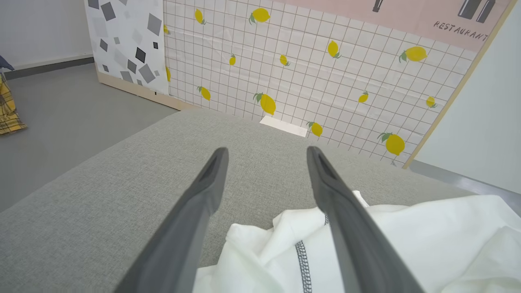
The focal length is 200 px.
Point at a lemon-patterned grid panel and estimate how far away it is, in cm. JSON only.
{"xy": [305, 68], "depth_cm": 81.8}
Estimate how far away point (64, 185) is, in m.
0.242
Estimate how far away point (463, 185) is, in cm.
95.7
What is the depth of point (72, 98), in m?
1.062
